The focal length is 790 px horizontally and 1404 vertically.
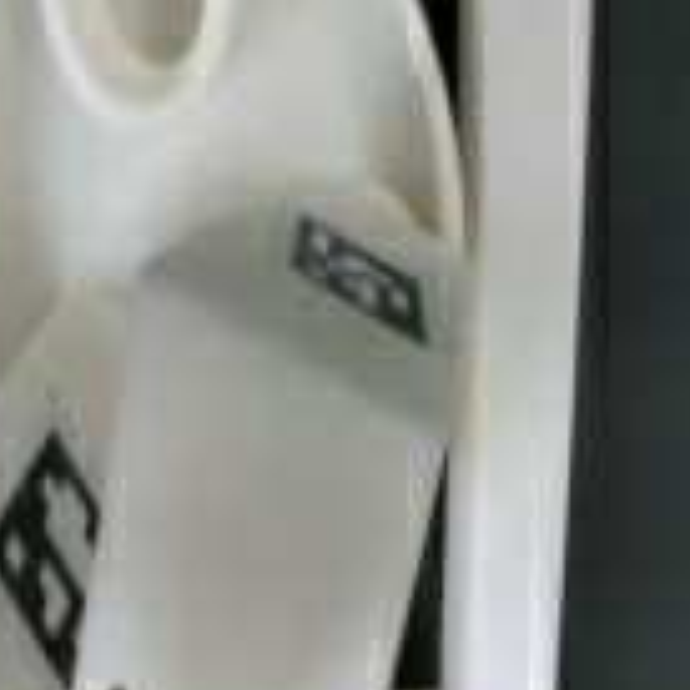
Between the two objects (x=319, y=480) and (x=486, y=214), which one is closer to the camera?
(x=319, y=480)

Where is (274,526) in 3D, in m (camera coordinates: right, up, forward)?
(-0.008, -0.012, 0.094)

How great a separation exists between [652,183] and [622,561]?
55 mm

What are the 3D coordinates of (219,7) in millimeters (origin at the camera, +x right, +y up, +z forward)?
(-22, 34, 145)

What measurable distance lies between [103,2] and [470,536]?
0.096 metres

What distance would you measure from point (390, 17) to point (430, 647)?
0.293 ft

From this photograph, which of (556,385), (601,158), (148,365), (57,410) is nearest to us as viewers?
(148,365)

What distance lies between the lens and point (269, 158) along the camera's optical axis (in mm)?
169

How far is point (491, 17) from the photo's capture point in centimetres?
14.5

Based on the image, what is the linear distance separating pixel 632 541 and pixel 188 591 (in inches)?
5.40

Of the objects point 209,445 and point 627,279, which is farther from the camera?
point 627,279

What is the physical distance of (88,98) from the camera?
146mm

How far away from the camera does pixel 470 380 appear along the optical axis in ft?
0.524

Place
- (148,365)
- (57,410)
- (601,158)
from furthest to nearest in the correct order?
(601,158), (57,410), (148,365)

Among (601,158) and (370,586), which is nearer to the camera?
(370,586)

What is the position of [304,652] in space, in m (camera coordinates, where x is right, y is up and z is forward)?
(-0.005, -0.021, 0.096)

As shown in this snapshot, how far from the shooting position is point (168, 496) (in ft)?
0.304

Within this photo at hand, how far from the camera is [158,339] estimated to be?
0.294 ft

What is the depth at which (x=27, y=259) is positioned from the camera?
0.557 feet

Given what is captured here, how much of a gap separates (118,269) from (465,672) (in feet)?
0.287

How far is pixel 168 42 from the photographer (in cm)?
16.6

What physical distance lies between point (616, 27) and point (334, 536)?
117 millimetres

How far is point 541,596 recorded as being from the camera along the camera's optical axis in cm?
16.6
